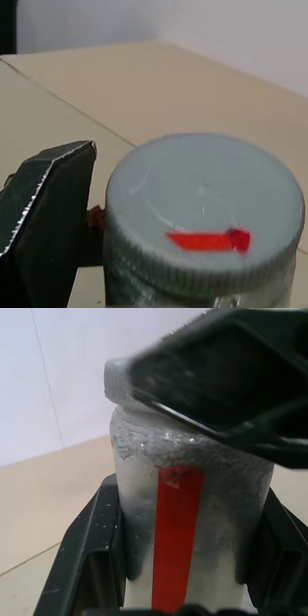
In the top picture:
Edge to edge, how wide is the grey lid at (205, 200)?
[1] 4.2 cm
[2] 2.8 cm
1
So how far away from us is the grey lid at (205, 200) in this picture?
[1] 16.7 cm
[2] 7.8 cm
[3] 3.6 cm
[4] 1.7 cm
2
